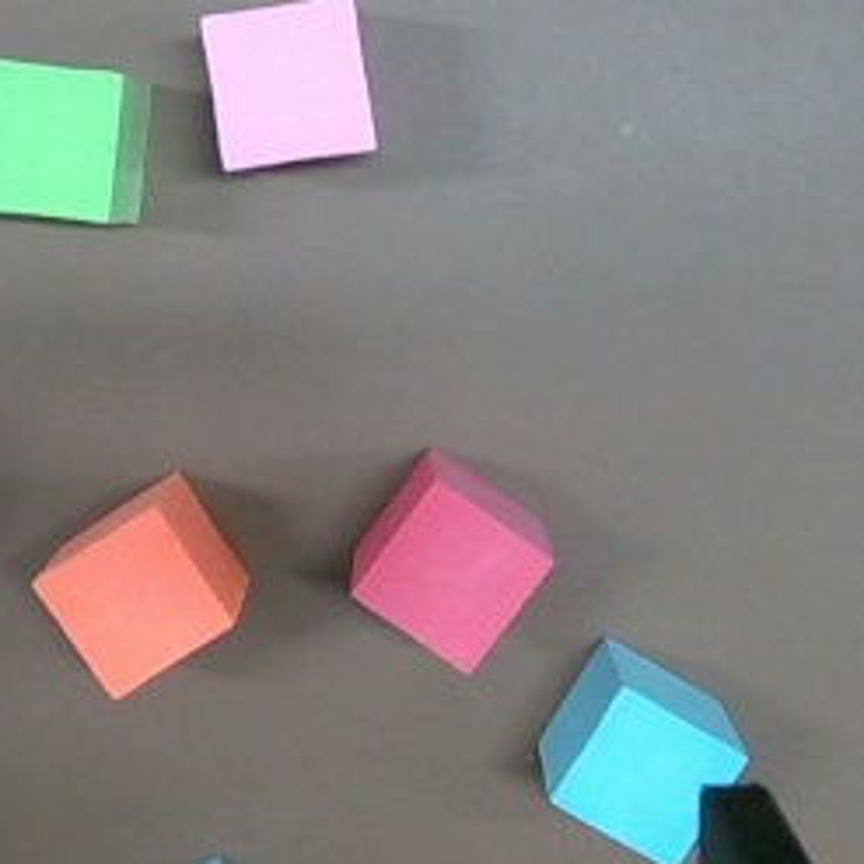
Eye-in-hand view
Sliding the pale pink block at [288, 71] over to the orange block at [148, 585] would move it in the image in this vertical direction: down.
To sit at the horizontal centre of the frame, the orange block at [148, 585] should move right.
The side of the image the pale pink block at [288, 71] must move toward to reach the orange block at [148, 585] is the left.
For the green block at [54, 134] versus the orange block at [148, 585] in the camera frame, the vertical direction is up.
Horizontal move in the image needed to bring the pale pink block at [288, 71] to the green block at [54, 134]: left.
